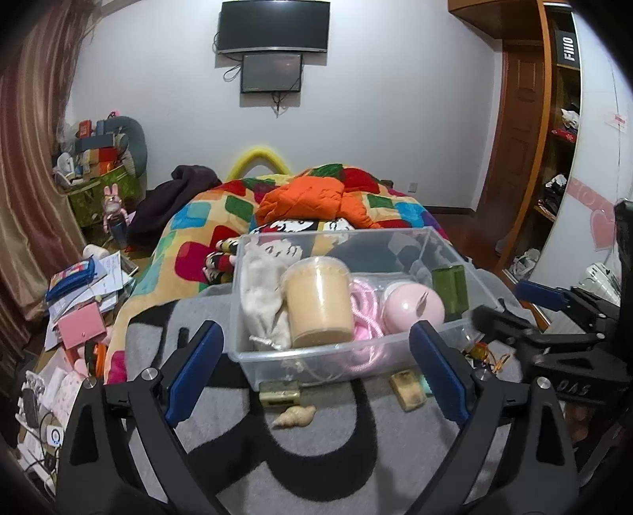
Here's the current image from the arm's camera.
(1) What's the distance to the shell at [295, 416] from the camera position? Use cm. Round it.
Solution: About 17 cm.
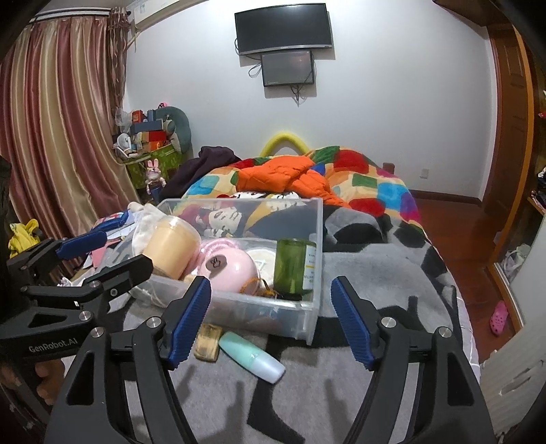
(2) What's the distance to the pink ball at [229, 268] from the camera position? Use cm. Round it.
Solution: About 19 cm.
